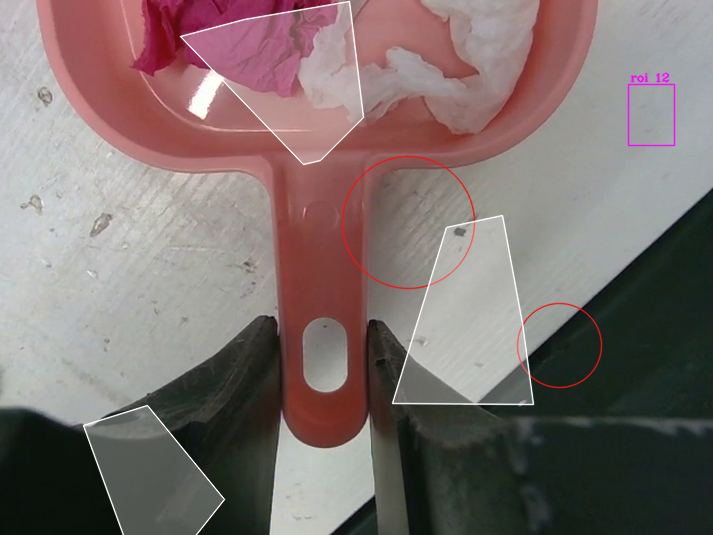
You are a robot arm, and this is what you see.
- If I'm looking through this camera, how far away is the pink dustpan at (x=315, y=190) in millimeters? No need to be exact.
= 123
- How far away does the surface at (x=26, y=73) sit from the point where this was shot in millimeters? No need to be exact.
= 152
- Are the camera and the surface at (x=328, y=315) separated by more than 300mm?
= no
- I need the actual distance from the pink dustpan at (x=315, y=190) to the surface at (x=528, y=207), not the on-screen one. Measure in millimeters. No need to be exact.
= 86
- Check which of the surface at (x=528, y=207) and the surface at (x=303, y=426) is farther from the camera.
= surface at (x=528, y=207)
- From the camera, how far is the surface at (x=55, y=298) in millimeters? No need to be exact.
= 176
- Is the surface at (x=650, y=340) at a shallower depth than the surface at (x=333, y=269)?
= no
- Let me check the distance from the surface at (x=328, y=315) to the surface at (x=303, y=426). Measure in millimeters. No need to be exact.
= 31
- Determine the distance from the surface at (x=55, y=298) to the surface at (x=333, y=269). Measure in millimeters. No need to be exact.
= 119
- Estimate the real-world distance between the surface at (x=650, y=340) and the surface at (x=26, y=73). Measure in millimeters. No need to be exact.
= 243
